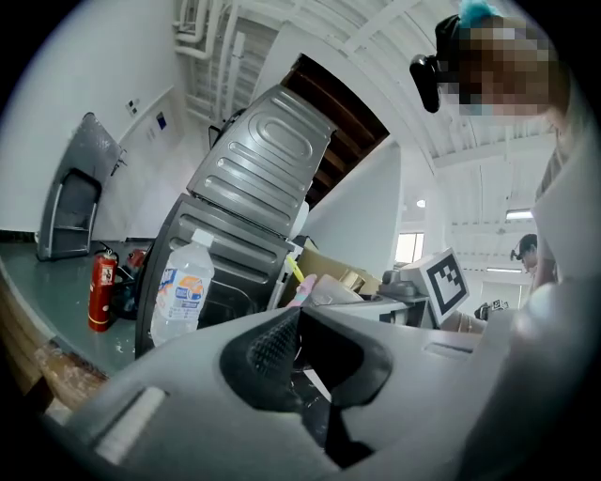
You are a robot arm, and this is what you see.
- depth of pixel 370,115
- 121.8 centimeters.
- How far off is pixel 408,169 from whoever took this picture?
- 149.8 centimeters.
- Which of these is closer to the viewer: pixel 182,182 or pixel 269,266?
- Pixel 269,266.
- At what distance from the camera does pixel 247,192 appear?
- 55.4 centimeters.
